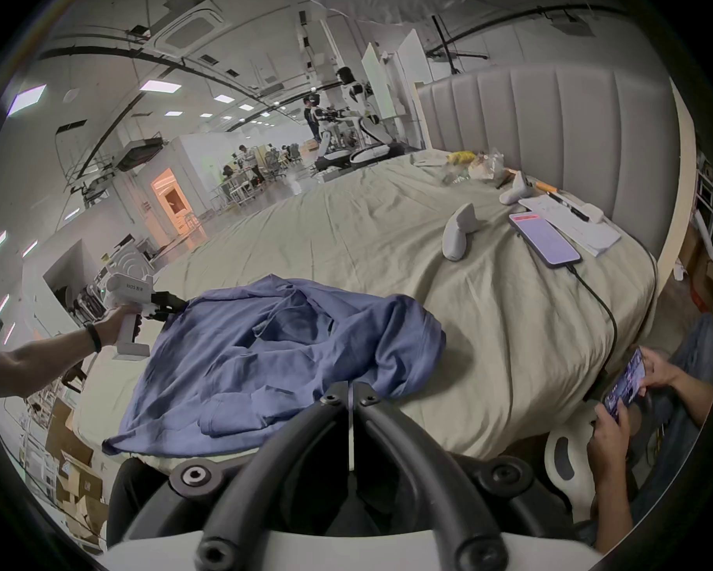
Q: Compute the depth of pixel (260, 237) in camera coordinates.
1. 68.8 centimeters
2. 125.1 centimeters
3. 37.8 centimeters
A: 1
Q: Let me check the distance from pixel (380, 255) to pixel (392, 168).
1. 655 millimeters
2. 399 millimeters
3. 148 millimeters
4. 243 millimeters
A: 1
